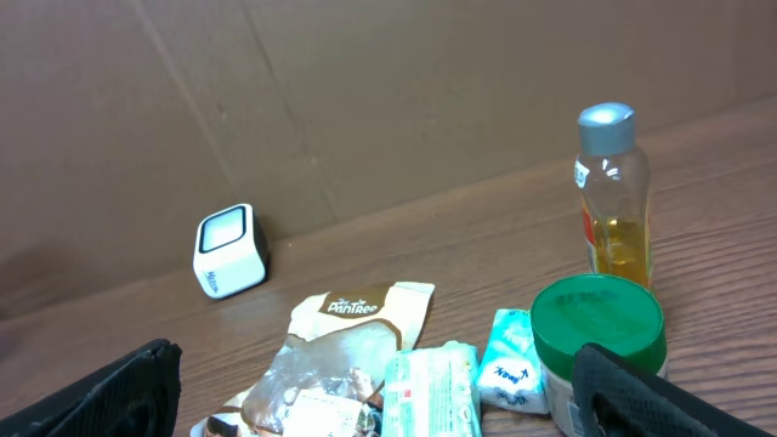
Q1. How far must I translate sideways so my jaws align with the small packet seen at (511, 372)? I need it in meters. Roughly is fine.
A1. right 0.08 m

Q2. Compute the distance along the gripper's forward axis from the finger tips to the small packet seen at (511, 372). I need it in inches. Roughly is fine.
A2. 5 in

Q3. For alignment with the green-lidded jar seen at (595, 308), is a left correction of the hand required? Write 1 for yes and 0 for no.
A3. 0

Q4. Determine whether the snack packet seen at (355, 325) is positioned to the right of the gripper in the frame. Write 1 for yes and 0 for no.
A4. 0

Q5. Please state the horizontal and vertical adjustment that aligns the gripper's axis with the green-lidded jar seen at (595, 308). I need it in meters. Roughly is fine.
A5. right 0.11 m, down 0.06 m

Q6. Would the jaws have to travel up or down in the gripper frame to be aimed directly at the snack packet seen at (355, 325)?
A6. down

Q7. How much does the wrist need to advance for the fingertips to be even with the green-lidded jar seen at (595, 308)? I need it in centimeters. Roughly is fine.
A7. 10 cm

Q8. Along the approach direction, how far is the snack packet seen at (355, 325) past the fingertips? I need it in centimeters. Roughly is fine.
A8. 23 cm

